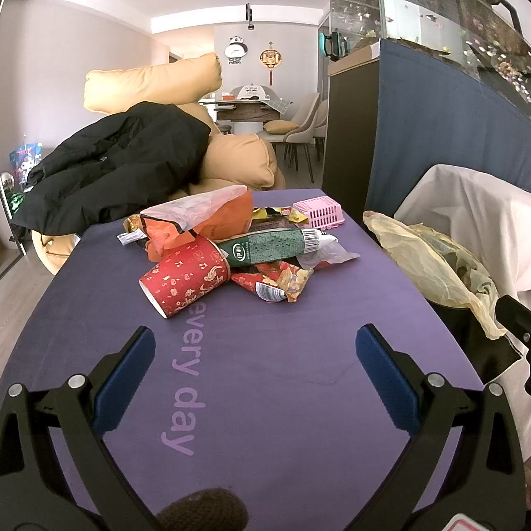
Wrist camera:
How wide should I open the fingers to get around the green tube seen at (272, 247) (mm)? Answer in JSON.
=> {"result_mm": 38}
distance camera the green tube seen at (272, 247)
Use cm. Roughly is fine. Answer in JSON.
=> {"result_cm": 29}
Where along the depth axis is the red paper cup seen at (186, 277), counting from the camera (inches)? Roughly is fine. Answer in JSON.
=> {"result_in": 10}
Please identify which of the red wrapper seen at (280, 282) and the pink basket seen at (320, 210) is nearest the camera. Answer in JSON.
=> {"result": "red wrapper"}
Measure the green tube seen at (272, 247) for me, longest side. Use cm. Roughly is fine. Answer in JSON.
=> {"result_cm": 12}
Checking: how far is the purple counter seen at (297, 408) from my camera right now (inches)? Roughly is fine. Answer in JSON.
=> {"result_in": 7}
